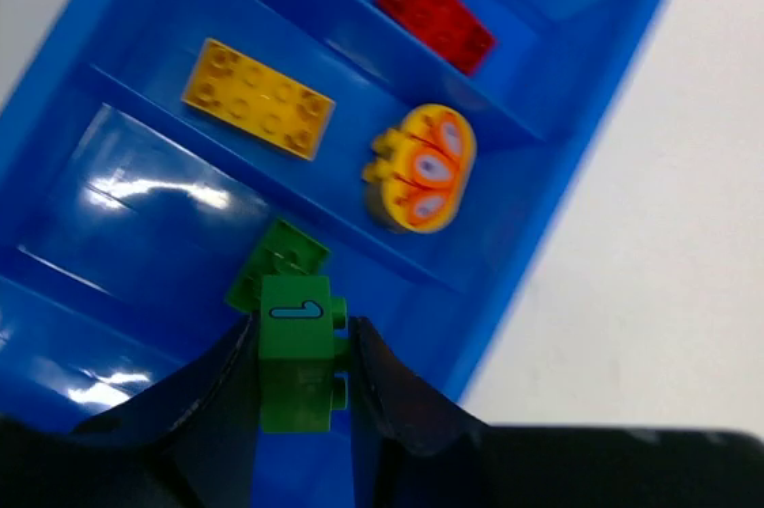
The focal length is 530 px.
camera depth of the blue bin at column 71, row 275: 24.6 cm
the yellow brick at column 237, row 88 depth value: 24.3 cm
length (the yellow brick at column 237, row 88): 6.4 cm
